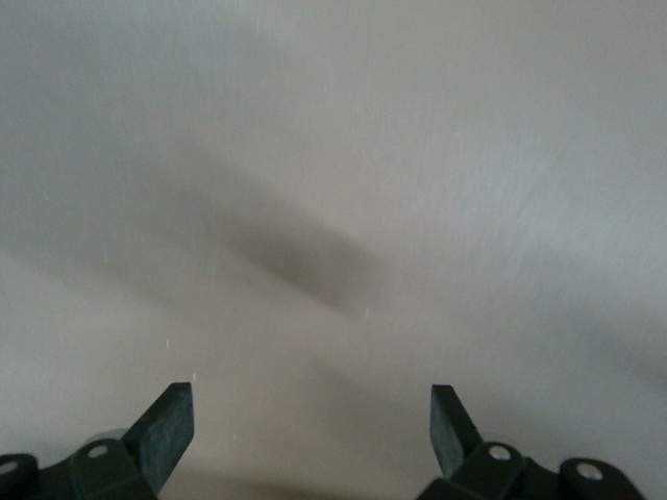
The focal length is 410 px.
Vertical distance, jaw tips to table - 6.5 cm
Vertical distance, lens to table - 20.5 cm
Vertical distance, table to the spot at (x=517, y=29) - 0.0 cm
